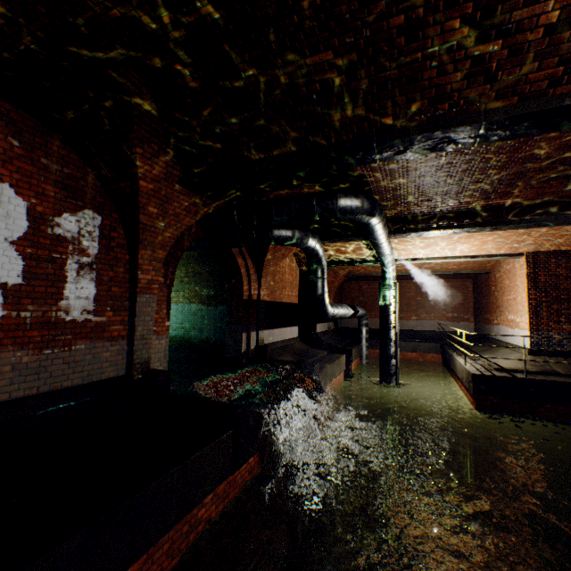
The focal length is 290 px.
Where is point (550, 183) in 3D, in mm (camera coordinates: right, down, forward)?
(5527, -2134, 5965)

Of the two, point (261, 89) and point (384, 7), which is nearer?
point (384, 7)

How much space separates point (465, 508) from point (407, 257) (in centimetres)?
934

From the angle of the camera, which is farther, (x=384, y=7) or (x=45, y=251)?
(x=45, y=251)

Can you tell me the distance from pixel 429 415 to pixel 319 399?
41.8ft

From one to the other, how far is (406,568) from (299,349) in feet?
24.4

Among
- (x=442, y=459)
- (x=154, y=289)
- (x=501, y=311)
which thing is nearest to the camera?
(x=154, y=289)

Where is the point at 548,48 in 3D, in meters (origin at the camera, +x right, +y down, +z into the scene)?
(2.55, -2.30, 2.77)

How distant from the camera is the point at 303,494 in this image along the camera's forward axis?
8.01 meters

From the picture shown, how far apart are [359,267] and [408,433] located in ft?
33.3

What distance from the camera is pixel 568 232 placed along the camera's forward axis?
31.2 feet

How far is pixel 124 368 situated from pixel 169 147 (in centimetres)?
409

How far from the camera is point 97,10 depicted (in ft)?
8.84

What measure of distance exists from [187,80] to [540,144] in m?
5.28

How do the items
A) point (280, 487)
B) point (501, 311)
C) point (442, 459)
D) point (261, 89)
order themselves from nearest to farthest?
point (261, 89) < point (280, 487) < point (442, 459) < point (501, 311)

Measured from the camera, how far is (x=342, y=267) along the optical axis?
690 inches

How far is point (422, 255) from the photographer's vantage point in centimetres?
1252

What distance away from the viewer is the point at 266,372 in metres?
9.01

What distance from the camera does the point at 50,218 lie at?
4.37m

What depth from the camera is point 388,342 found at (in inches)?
501

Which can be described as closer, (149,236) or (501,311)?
(149,236)

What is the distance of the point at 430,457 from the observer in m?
13.5

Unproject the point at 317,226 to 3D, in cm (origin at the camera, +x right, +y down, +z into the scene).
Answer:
(98, -183, 879)
